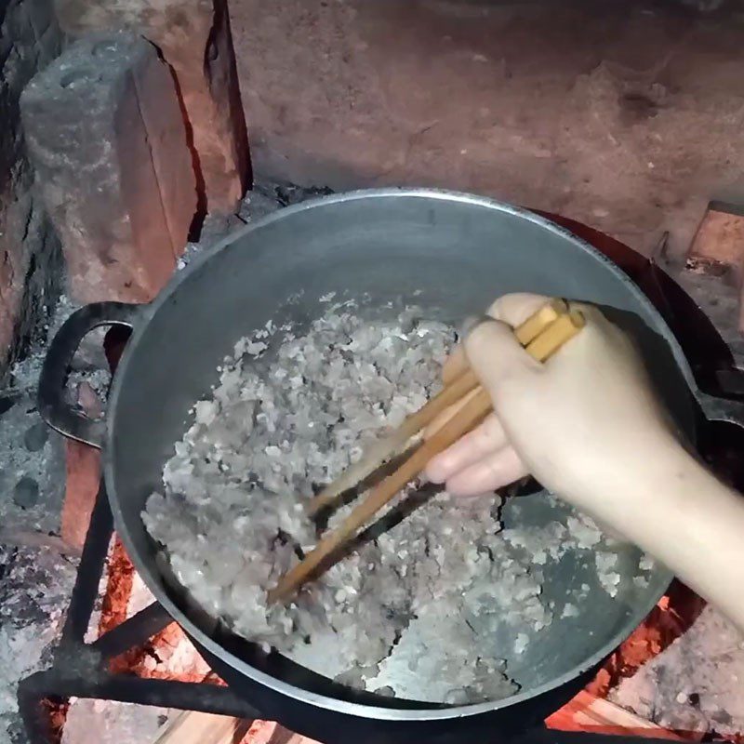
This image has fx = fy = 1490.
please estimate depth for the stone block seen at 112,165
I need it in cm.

93.4 centimeters.

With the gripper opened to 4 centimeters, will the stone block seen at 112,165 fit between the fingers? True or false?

False

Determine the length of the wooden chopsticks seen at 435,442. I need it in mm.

Looks like 221 millimeters.

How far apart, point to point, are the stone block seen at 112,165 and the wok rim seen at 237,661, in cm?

~34.4 centimeters

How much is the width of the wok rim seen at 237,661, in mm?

I'd put it at 307 millimeters.

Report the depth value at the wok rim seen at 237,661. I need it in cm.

Depth: 75.2 centimeters.

